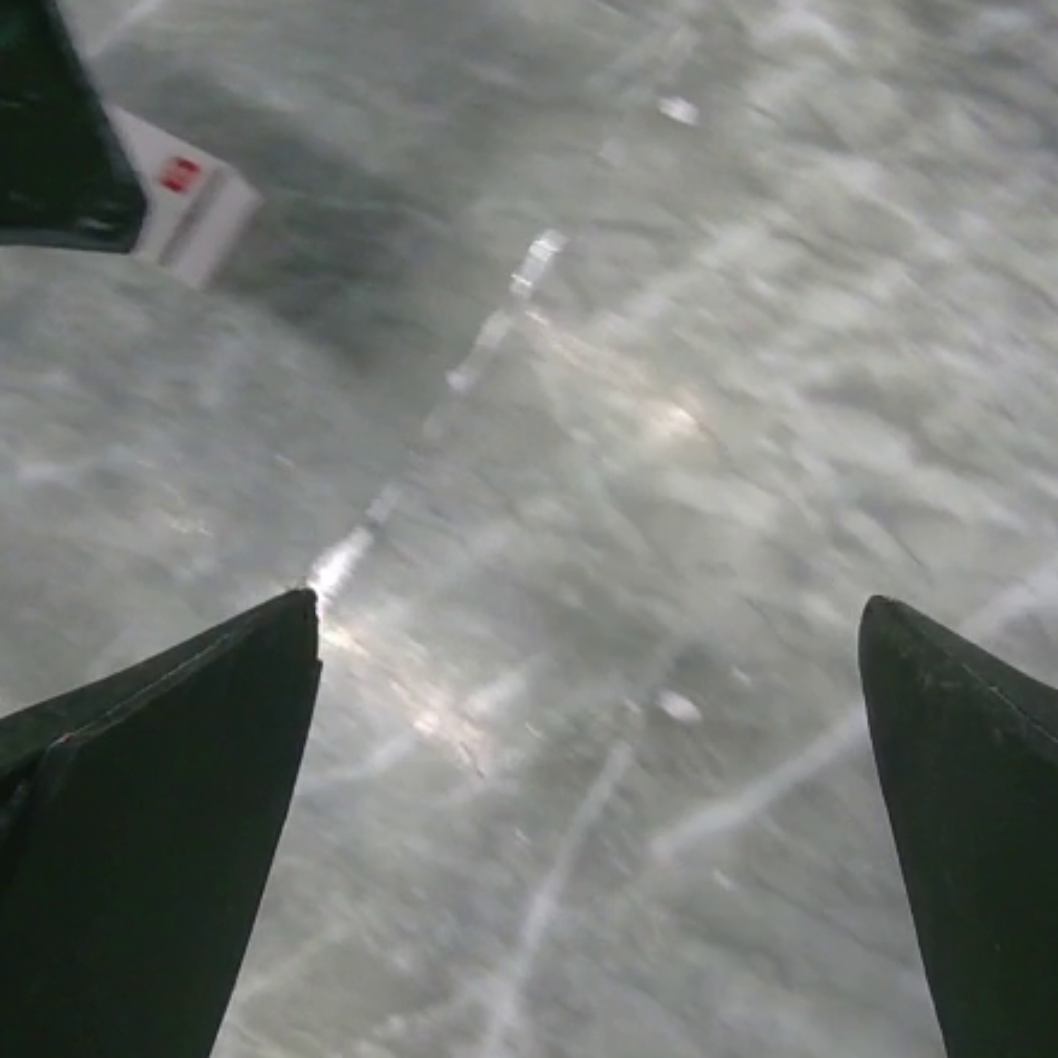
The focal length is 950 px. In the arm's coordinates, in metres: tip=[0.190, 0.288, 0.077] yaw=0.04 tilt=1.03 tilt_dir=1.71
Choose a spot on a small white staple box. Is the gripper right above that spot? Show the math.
Small white staple box: pixel (203, 206)
Where the gripper would land: (646, 629)
Gap right in the image ≈ -0.110 m
Gap up in the image ≈ 0.104 m
Image right, in the arm's axes = (cos(yaw), sin(yaw)) = (cos(0.04), sin(0.04)) = (0.999, 0.040)
Image up, in the arm's axes = (-sin(yaw), cos(yaw)) = (-0.040, 0.999)
Move = gap right * image right + gap up * image up = -0.110 * (0.999, 0.040) + 0.104 * (-0.040, 0.999) = (-0.114, 0.099) m
New position = tip + move = (0.190, 0.288) + (-0.114, 0.099) = (0.076, 0.387) m
Distance to move = sqrt((-0.114)^2 + 0.099^2) = 0.151 m
Lined up (within 0.02 m)? 0.151 >= 0.02, so no
